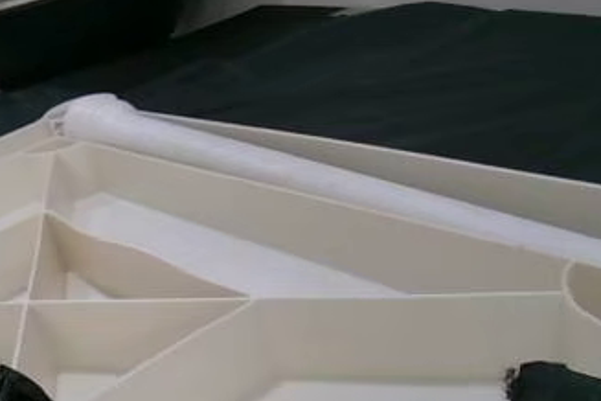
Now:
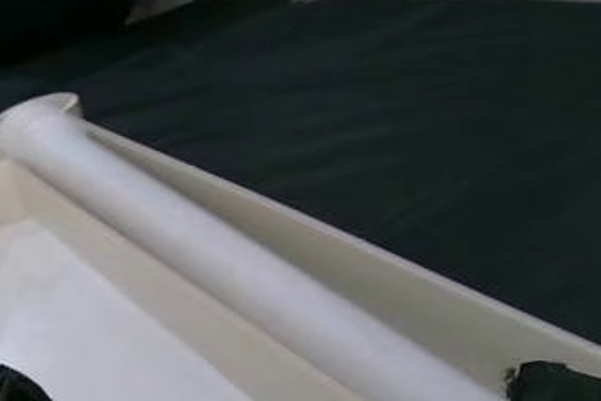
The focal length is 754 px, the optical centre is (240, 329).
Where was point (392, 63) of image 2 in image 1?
[432, 76]
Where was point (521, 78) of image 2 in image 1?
[557, 90]
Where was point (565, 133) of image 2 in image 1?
[600, 143]
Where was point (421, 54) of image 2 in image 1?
[460, 67]
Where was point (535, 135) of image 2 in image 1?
[571, 144]
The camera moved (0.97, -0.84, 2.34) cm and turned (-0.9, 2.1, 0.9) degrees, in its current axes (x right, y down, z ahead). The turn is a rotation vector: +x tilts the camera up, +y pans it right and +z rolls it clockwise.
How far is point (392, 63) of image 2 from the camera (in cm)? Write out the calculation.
Match in image 1: (432, 76)
Lens distortion: small
Corrected for the turn = (432, 76) rotated by (0.9, -2.1, -0.9) degrees = (400, 62)
Disparity in x = 400 - 392 = 8 px, too small to triangulate
Depth ~ 51.5 cm
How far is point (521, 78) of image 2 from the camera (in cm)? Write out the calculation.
Match in image 1: (557, 90)
Lens distortion: small
Corrected for the turn = (557, 90) rotated by (0.9, -2.1, -0.9) degrees = (523, 76)
Disparity in x = 523 - 521 = 2 px, too small to triangulate
Depth ~ 44.2 cm
